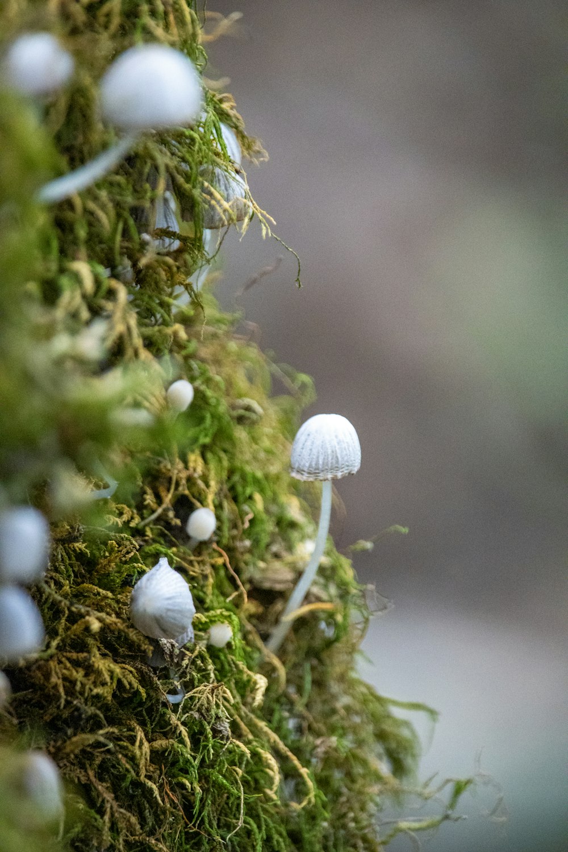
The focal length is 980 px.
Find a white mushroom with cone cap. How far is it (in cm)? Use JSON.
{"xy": [317, 463], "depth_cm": 11.2}
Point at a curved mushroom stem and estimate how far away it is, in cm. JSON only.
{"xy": [305, 573], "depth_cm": 12.2}
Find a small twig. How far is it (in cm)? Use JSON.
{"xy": [232, 572], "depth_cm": 11.6}
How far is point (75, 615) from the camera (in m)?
0.093
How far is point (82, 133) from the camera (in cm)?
8.2
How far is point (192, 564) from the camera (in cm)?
11.4
